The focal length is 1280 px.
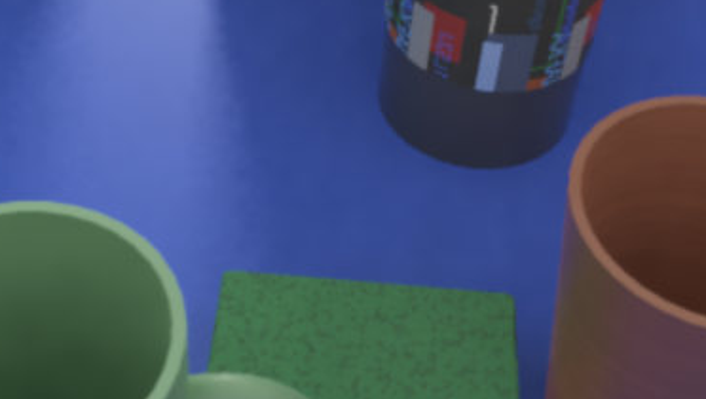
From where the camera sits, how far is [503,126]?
0.45 meters

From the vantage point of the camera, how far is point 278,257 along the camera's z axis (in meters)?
0.43

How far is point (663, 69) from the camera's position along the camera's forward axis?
0.51 metres

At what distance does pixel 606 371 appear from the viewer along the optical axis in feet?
1.10

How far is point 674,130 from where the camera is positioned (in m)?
0.35

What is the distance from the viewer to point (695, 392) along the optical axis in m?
0.32
